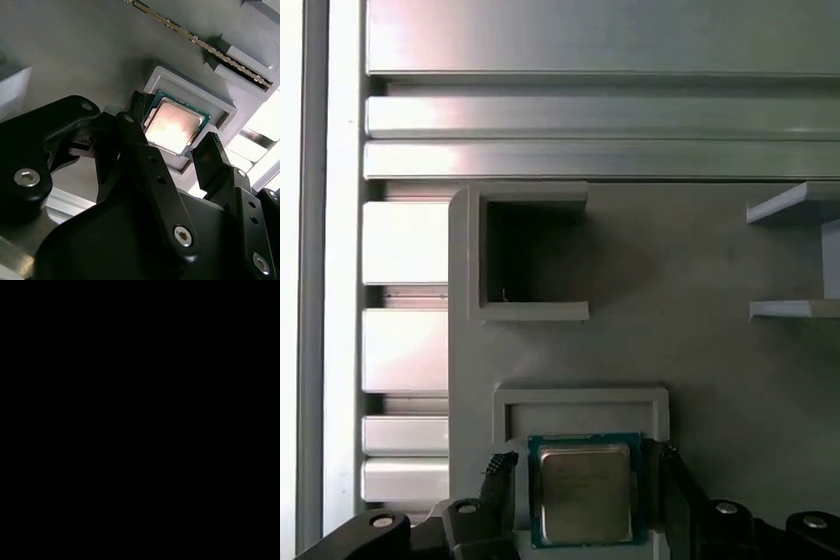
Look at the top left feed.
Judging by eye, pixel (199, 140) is 6.4 in from the camera.
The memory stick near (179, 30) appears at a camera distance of 4.3 in.
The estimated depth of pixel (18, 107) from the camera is 6.3 in.
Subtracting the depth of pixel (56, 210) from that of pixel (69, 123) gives -5.3 in.
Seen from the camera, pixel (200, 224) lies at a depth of 3.1 in.
